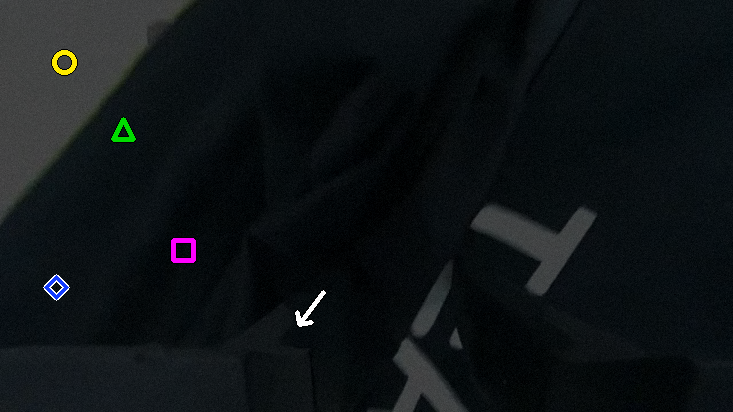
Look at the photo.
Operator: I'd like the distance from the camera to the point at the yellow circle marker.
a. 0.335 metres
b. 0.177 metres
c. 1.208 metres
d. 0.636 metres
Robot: b
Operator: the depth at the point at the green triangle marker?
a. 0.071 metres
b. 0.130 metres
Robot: b
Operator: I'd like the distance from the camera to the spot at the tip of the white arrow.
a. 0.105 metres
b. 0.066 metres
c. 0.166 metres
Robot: b
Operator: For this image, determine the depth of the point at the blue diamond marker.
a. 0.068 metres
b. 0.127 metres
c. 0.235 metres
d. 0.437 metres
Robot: b
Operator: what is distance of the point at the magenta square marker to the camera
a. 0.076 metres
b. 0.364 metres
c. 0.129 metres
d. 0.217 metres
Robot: c
